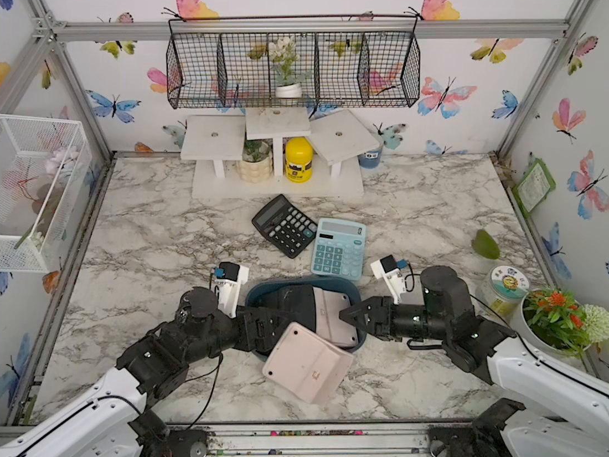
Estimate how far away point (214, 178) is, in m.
1.156
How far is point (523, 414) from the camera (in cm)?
64.8
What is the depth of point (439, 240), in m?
1.054
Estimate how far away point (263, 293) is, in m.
0.900
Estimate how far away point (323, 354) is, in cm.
77.5
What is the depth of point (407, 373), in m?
0.846
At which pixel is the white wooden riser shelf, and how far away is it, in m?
(215, 169), 1.140 m
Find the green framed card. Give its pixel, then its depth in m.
(531, 195), 1.131 m
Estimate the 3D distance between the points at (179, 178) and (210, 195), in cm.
11.6
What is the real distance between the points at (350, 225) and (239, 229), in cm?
28.2
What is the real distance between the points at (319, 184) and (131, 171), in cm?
53.9
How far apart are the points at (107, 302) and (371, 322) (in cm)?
59.8
